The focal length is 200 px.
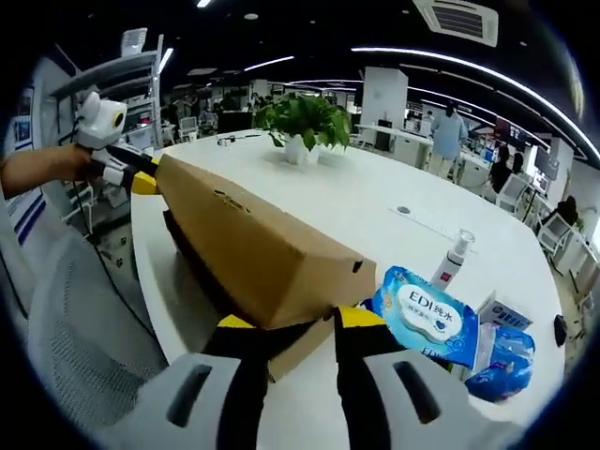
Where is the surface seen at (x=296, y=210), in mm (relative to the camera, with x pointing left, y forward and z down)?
(10, 465, -26)

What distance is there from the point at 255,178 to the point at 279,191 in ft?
0.44

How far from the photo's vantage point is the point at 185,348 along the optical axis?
0.579 ft

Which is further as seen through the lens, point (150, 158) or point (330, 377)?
point (150, 158)

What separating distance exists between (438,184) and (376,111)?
17.263ft

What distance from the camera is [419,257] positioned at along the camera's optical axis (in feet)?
1.11

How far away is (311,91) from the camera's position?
543.3 cm

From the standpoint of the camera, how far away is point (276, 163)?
2.547ft

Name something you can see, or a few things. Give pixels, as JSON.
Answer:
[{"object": "shoe box", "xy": [234, 295]}]

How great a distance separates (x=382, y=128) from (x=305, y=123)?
3215mm

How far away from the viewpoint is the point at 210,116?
4927 millimetres

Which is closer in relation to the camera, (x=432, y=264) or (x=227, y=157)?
(x=432, y=264)

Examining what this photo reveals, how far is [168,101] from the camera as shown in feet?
14.30

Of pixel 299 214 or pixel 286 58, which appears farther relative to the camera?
pixel 286 58

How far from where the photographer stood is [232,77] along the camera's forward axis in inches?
194.56

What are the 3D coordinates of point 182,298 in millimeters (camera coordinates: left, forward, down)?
(177, 239, 115)

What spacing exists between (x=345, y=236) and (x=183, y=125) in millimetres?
5463

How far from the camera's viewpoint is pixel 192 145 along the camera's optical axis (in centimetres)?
119.0
